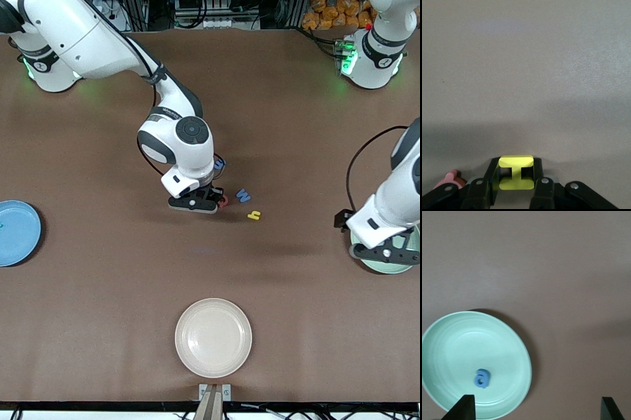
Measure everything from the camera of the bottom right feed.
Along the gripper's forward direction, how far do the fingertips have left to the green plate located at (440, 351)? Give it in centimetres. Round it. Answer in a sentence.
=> The gripper's remaining advance to be level with the green plate located at (440, 351) is 22 centimetres.
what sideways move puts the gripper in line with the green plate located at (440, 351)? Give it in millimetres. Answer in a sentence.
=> The lateral move that lines the hand up with the green plate located at (440, 351) is 191 millimetres left.
